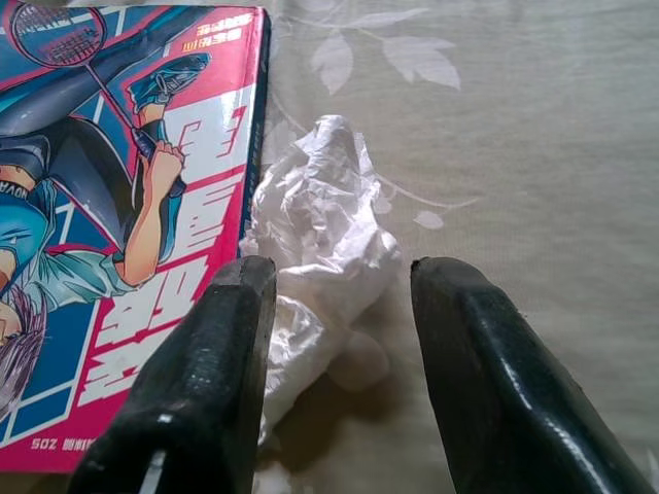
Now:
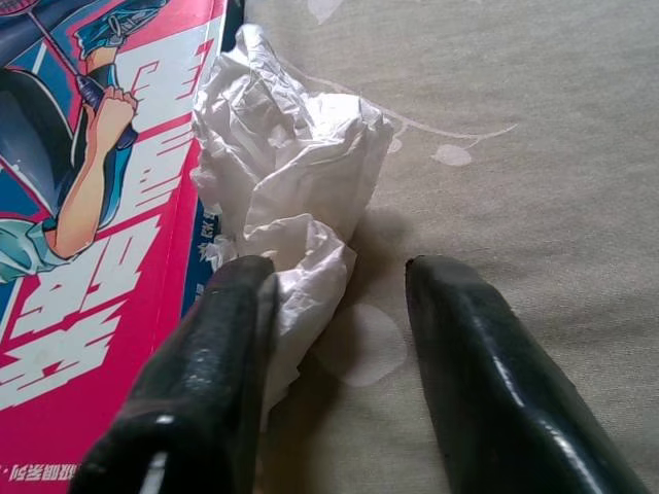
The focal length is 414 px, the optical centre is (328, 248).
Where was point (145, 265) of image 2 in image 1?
[198, 295]
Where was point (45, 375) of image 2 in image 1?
[125, 376]
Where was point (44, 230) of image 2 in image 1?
[114, 261]
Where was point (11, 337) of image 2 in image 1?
[96, 345]
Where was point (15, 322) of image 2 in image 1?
[98, 335]
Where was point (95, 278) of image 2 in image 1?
[158, 303]
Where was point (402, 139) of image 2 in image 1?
[392, 203]
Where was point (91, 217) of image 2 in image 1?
[151, 253]
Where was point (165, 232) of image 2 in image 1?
[212, 270]
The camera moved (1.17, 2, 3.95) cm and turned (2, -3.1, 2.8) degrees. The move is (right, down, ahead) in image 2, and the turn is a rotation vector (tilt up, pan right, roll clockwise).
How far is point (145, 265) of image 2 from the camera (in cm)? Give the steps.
Match in image 1: (198, 295)
Lens distortion: small
With the camera's turn undone = (198, 295) rotated by (-2, 3.1, -2.8) degrees = (224, 315)
Disparity in x = 224 − 145 = 79 px
Pixels from centre = 224 − 328 = -104 px
Depth = (focal length × move right − pixels from centre × move ahead) / disparity = (414 × 1.17 − (-104) × 3.95) / 79 = (484.38 − (-410.8)) / 79 = 895.18 / 79 = 11.3 cm
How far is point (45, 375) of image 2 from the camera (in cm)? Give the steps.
Match in image 1: (125, 376)
Lens distortion: small
With the camera's turn undone = (125, 376) rotated by (-2, 3.1, -2.8) degrees = (157, 398)
Disparity in x = 157 − 45 = 112 px
Pixels from centre = 157 − 328 = -171 px
Depth = (focal length × move right − pixels from centre × move ahead) / disparity = (414 × 1.17 − (-171) × 3.95) / 112 = (484.38 − (-675.45)) / 112 = 1159.83 / 112 = 10.4 cm
